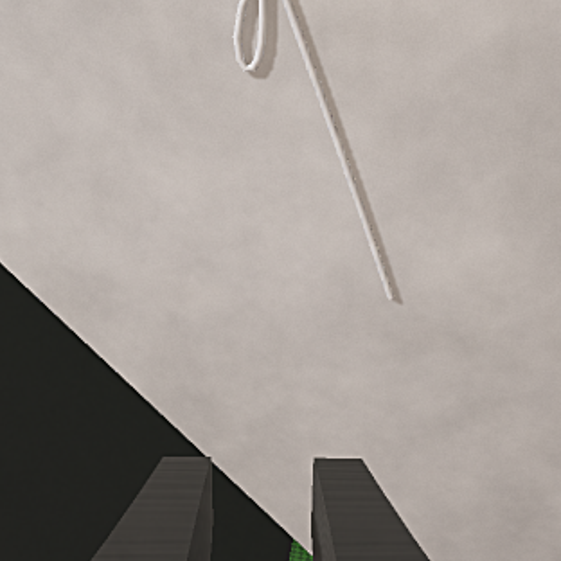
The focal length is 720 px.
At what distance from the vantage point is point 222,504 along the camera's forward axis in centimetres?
89.0

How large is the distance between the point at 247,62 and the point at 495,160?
131mm

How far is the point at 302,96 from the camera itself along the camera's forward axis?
362 millimetres

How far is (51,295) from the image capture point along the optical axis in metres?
0.451

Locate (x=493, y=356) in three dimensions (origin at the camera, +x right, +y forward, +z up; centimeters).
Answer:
(12.3, 41.9, -4.4)

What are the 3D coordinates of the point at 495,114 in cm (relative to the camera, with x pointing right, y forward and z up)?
(10.2, 35.1, 7.9)

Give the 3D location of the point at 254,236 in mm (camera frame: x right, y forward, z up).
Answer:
(-15, 406, 24)

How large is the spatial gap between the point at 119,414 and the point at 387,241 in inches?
21.04

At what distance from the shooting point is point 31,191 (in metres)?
0.416

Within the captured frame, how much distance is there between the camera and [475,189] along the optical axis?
37.1 centimetres

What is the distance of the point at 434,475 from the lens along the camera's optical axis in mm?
473

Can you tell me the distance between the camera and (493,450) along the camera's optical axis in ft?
1.489

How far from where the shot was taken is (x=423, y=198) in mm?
378

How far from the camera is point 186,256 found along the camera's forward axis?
42.0 cm
